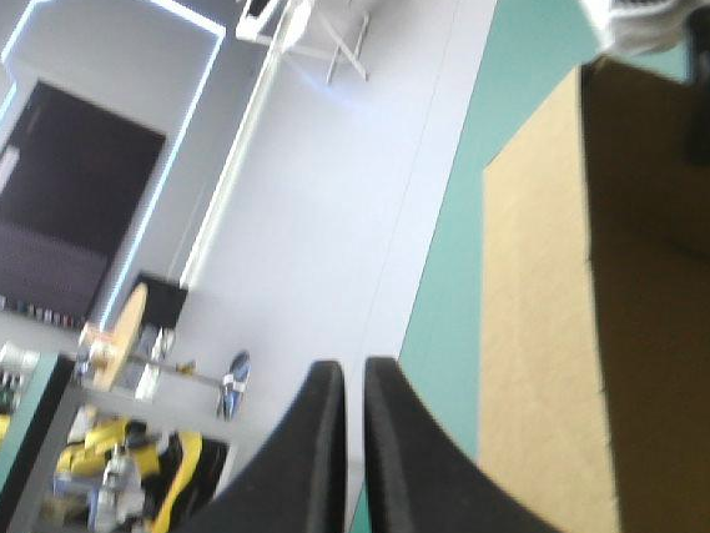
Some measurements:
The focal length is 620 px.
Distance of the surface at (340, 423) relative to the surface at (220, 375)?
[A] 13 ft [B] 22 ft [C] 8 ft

[A]

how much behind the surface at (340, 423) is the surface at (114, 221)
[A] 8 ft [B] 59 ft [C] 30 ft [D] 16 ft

[D]

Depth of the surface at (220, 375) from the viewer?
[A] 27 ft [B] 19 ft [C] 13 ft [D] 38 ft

[C]

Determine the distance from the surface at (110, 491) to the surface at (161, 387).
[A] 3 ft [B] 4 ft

[B]

